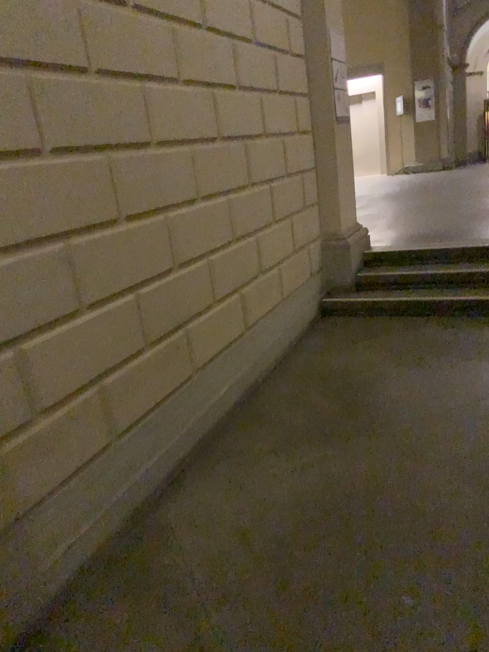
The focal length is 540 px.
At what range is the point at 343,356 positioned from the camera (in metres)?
3.63

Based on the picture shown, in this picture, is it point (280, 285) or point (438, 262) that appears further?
point (438, 262)

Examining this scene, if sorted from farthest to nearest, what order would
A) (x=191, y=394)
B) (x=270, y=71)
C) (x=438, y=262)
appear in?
(x=438, y=262), (x=270, y=71), (x=191, y=394)

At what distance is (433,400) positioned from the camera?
286cm

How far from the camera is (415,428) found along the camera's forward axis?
2.62 metres

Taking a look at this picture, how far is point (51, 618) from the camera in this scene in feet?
5.82

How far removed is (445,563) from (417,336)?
7.17 ft

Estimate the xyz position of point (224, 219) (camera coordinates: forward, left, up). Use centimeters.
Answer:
(306, 11, 57)

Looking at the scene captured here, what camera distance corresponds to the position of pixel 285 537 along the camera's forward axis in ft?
6.60

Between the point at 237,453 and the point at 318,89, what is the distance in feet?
10.7

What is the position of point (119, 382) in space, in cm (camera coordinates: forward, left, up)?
(219, 50, -26)

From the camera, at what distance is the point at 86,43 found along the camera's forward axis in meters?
2.01

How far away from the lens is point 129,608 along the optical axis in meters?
1.79

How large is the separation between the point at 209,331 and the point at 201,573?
1.31m

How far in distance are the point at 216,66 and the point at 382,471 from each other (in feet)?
7.42

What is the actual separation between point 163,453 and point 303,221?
2455 mm

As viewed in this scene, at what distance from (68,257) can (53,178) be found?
10.8 inches

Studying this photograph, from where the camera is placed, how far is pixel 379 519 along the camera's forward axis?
2039 millimetres

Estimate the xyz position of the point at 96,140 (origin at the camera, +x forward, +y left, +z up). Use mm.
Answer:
(2064, 560, 683)

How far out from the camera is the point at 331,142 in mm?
4594

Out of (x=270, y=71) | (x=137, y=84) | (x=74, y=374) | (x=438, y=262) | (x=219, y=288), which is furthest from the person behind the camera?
(x=438, y=262)

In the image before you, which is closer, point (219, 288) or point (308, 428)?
point (308, 428)

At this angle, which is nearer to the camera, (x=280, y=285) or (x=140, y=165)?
(x=140, y=165)
